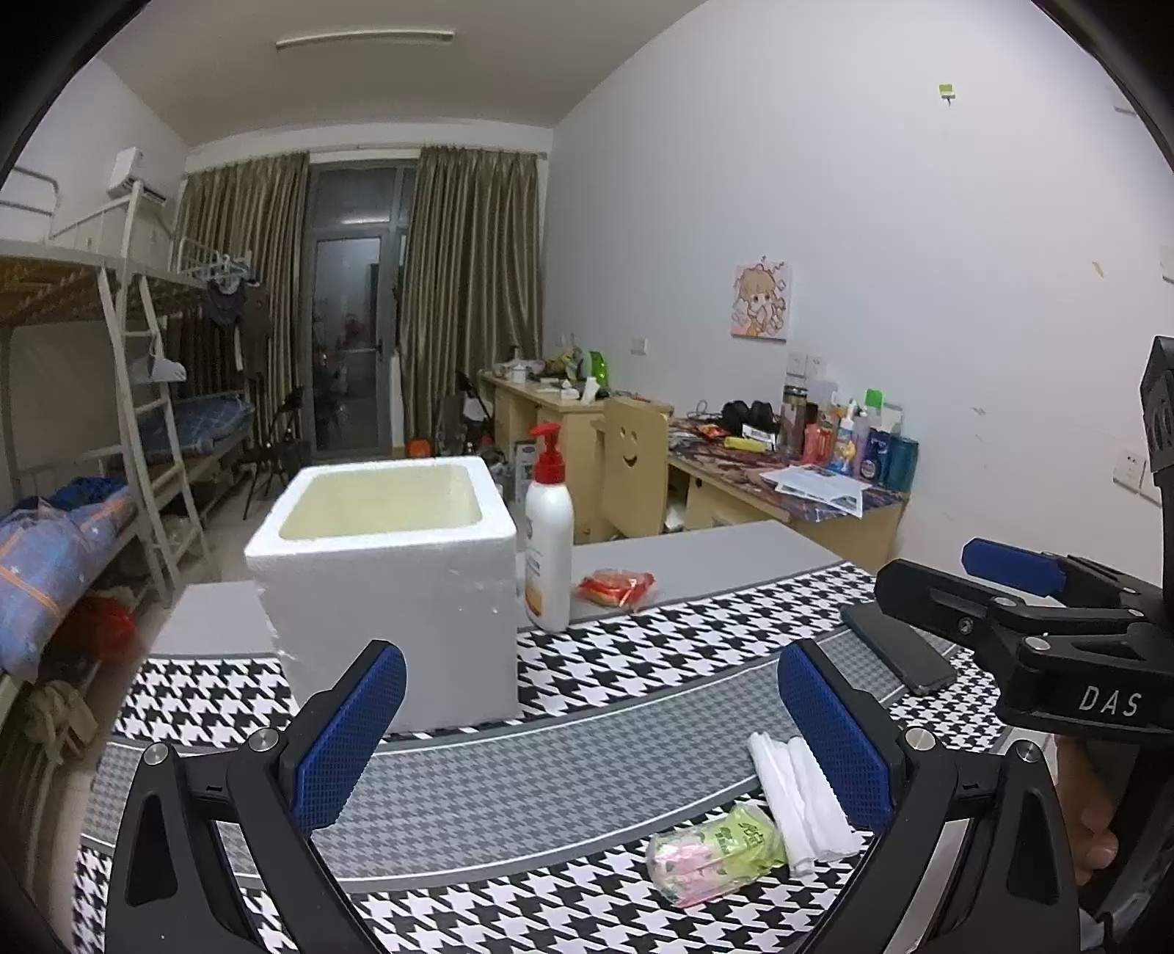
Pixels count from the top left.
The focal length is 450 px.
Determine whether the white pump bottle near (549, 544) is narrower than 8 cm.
Yes.

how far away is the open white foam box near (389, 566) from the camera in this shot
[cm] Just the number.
24

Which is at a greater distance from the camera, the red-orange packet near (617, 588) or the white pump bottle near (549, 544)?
red-orange packet

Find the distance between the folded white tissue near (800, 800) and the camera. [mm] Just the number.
233

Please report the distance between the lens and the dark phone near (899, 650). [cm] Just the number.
39

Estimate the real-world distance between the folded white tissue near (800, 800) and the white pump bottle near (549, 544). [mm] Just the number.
295

